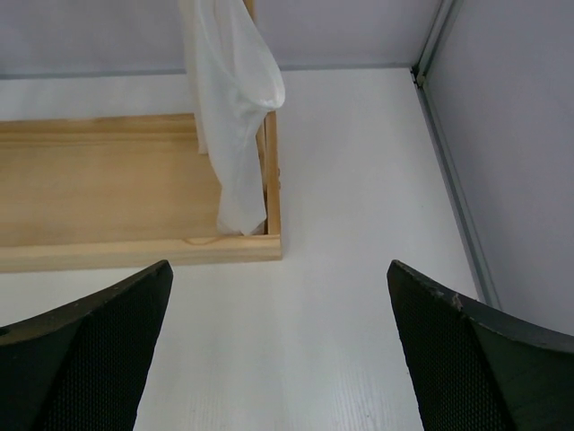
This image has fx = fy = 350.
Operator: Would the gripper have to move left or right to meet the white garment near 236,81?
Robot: left
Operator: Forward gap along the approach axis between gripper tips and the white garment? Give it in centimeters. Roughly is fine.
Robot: around 12 cm
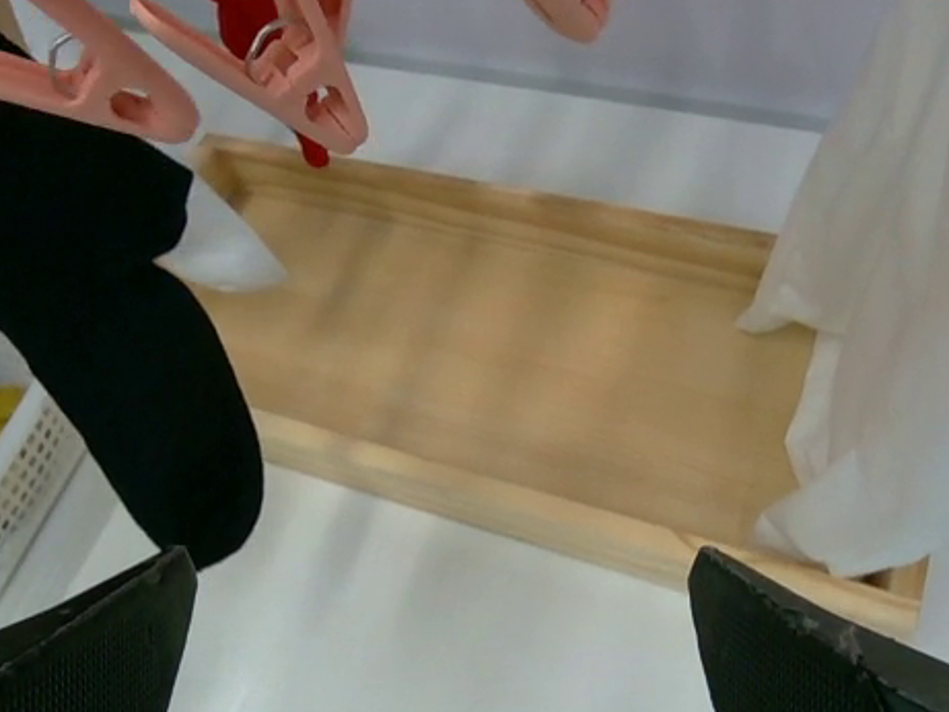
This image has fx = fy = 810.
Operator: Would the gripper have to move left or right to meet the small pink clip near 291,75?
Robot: left
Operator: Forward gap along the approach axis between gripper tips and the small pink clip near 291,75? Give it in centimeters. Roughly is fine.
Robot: around 12 cm
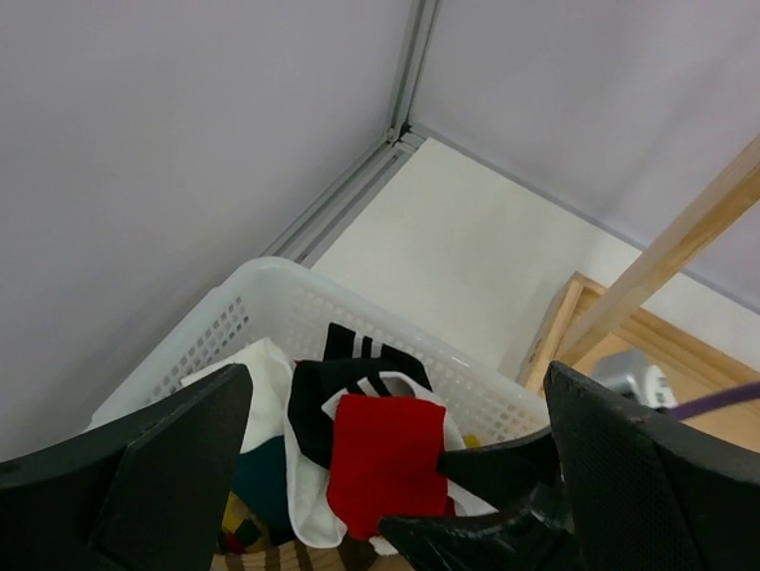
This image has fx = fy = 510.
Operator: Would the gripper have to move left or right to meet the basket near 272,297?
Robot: left
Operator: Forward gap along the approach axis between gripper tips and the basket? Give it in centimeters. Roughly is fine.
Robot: around 23 cm
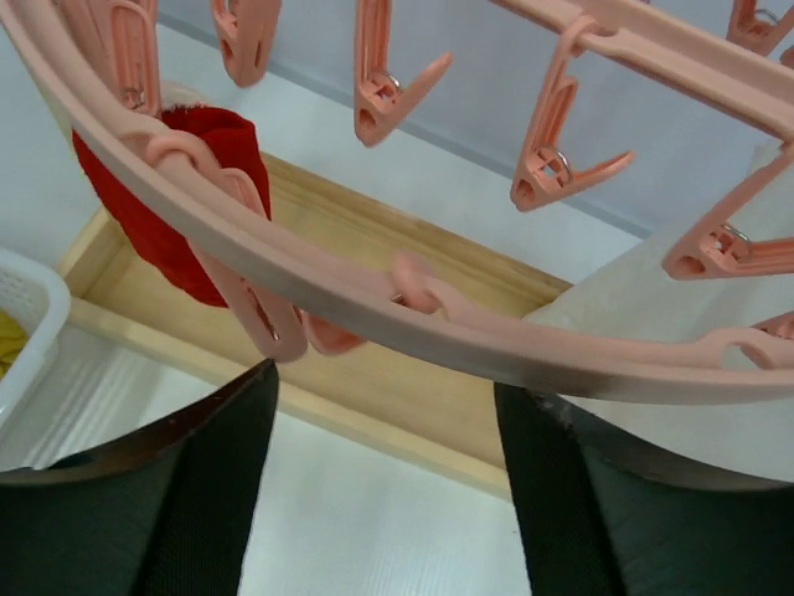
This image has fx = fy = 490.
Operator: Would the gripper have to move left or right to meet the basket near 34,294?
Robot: left
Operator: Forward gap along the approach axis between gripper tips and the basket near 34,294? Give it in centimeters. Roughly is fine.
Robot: around 17 cm
